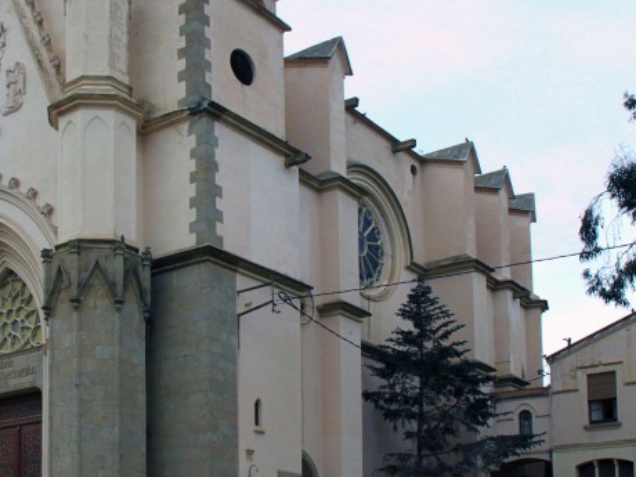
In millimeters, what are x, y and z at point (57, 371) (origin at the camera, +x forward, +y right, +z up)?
(26721, -5179, -2641)

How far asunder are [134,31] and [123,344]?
25.5 feet

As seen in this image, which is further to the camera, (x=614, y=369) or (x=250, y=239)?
(x=614, y=369)

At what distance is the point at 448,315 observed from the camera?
36.7 metres

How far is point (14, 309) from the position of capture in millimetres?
31641

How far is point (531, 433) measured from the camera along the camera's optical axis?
1593 inches

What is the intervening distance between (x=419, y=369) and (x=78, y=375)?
11437mm

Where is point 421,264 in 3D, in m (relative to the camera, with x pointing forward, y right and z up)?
(40.84, 3.08, -0.79)

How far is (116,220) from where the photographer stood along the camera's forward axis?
90.6ft

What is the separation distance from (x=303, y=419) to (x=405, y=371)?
16.4ft

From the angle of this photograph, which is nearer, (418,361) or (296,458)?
(296,458)

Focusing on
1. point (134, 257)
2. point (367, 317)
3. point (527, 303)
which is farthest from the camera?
point (527, 303)

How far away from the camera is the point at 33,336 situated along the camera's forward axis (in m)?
30.8

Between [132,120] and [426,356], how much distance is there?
35.9ft

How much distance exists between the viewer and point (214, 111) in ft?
93.9

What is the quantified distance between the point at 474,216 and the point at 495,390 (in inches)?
218

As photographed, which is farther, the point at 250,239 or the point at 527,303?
the point at 527,303

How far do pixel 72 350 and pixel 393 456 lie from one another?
12233 mm

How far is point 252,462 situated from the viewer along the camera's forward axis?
1100 inches

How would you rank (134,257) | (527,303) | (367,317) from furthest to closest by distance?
(527,303), (367,317), (134,257)

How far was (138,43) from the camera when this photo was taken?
30.3 meters

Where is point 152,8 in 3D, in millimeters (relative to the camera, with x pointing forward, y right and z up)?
(30212, -3707, 5155)

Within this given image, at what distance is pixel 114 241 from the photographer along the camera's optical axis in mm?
27269
